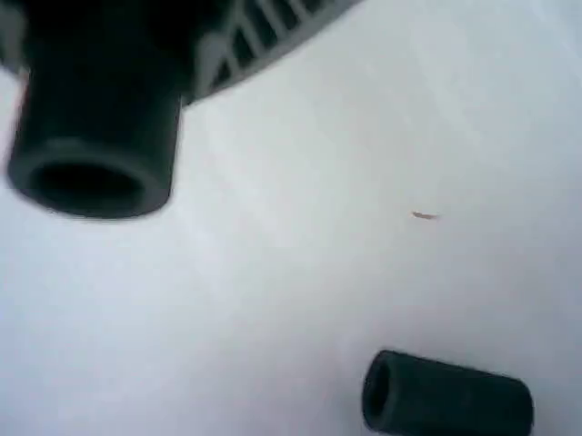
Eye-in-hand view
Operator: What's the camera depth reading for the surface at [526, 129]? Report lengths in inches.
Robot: about 7.8 inches
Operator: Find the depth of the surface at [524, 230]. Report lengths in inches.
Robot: about 8.4 inches
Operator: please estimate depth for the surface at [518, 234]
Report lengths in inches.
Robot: about 8.5 inches
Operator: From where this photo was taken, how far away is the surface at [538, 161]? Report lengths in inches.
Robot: about 7.9 inches
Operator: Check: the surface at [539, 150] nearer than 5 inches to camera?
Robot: no
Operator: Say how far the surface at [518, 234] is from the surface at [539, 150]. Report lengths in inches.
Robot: about 1.7 inches
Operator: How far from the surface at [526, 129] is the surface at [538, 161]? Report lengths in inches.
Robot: about 0.7 inches
